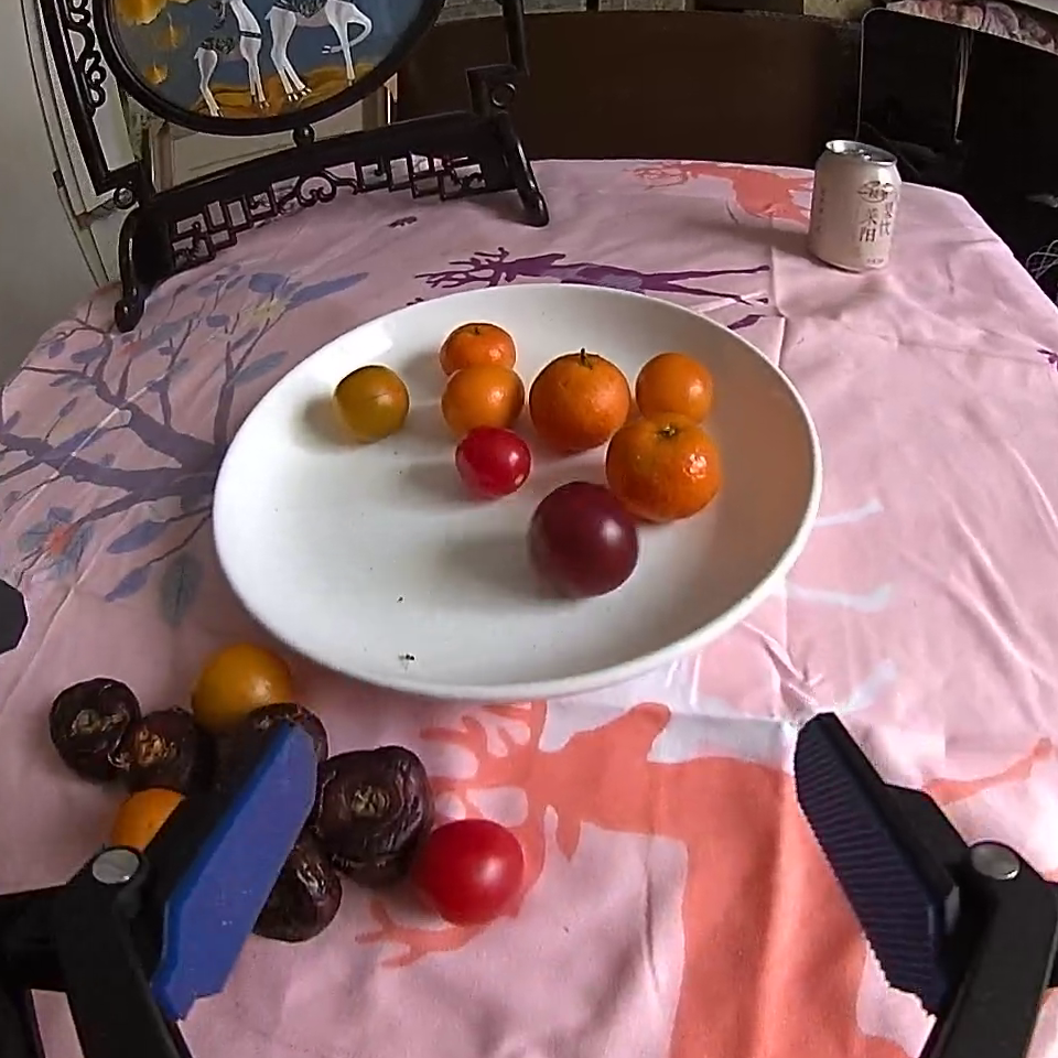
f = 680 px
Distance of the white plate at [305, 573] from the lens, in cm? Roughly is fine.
Approx. 26 centimeters

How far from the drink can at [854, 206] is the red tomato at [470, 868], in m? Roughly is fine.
Approx. 0.46 meters

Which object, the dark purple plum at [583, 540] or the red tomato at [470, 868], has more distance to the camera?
The dark purple plum

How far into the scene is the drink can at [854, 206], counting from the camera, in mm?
Approx. 402 millimeters

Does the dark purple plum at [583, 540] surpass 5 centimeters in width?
No

